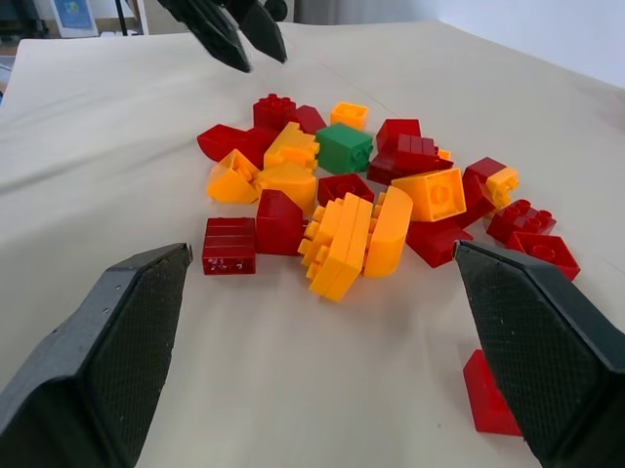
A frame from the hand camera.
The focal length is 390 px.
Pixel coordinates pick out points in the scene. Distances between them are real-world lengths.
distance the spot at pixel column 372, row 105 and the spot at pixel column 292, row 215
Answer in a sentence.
As the crow flies, the spot at pixel column 372, row 105 to the spot at pixel column 292, row 215 is 26.2 centimetres.
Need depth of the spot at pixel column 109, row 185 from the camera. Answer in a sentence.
The depth of the spot at pixel column 109, row 185 is 29.7 centimetres.
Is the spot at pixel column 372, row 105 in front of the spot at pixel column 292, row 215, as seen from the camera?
No.
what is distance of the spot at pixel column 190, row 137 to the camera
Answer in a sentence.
The range from the camera to the spot at pixel column 190, row 137 is 35.7 centimetres.
